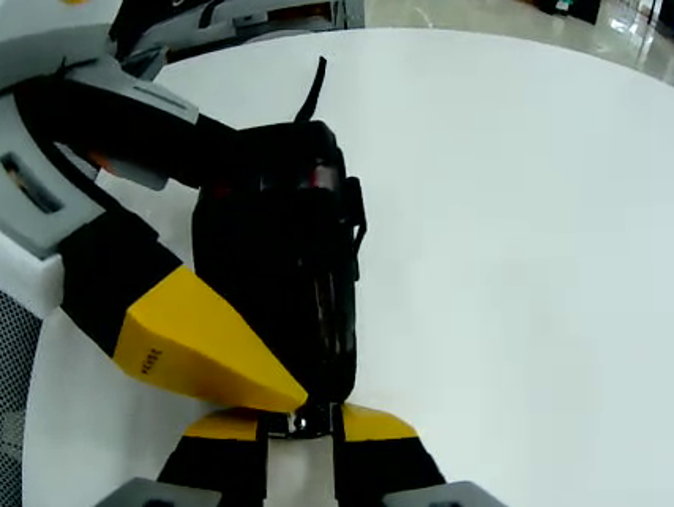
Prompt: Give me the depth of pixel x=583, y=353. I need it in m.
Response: Roughly 0.133 metres from the viewpoint.

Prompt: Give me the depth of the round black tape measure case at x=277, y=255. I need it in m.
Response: Roughly 0.086 metres from the viewpoint.

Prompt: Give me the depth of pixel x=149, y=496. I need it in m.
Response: Roughly 0.047 metres from the viewpoint.

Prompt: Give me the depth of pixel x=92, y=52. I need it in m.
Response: Roughly 0.089 metres from the viewpoint.

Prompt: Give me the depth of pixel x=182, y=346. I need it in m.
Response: Roughly 0.062 metres from the viewpoint.

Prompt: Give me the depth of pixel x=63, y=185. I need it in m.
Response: Roughly 0.061 metres from the viewpoint.

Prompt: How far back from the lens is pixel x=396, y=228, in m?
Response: Approximately 0.179 metres.

